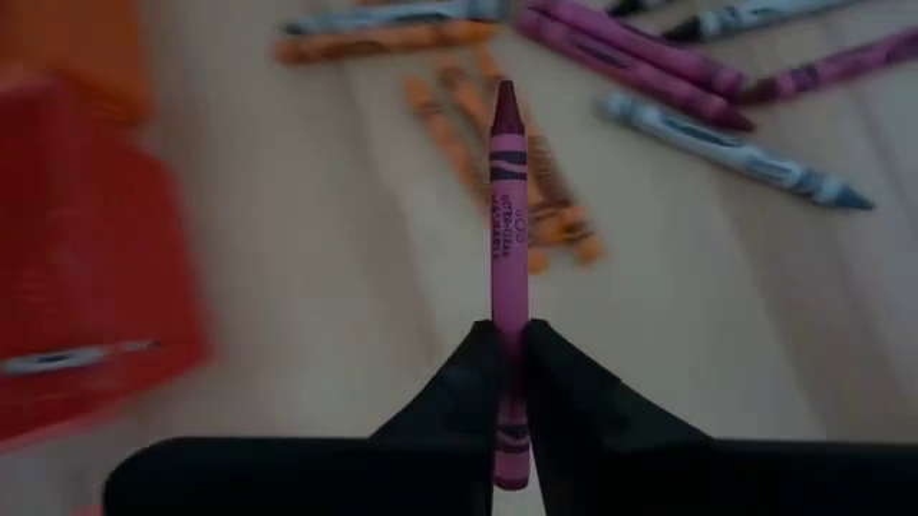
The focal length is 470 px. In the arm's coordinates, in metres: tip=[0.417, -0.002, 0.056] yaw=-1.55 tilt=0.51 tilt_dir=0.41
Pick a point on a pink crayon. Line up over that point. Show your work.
Pink crayon: at (508, 131)
Spot straight below the gripper: (527, 330)
Gap right in the picture: about 0.003 m
Gap up in the picture: about 0.044 m
Picture right, in the arm's axes = (cos(yaw), sin(yaw)) = (cos(-1.55), sin(-1.55)) = (0.021, -1.000)
Picture up, in the arm's axes = (-sin(yaw), cos(yaw)) = (1.000, 0.021)
Move = gap right * picture right + gap up * picture up = 0.003 * (0.021, -1.000) + 0.044 * (1.000, 0.021) = (0.044, -0.002) m
Goal = tip + move = (0.417, -0.002) + (0.044, -0.002) = (0.461, -0.004) m
Length of the move = sqrt(0.044^2 + (-0.002)^2) = 0.044 m
Lined up before the move (within 0.02 m)? 0.044 >= 0.02, so no
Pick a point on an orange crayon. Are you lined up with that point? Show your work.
Orange crayon: at (406, 37)
Spot straight below the gripper: (527, 330)
Gap right in the picture: about -0.042 m
Gap up in the picture: about 0.108 m
Picture right, in the arm's axes = (cos(yaw), sin(yaw)) = (cos(-1.55), sin(-1.55)) = (0.021, -1.000)
Picture up, in the arm's axes = (-sin(yaw), cos(yaw)) = (1.000, 0.021)
Move = gap right * picture right + gap up * picture up = -0.042 * (0.021, -1.000) + 0.108 * (1.000, 0.021) = (0.107, 0.044) m
Goal = tip + move = (0.417, -0.002) + (0.107, 0.044) = (0.524, 0.042) m
Length of the move = sqrt(0.107^2 + 0.044^2) = 0.116 m
Lined up (within 0.02 m)? 0.116 >= 0.02, so no
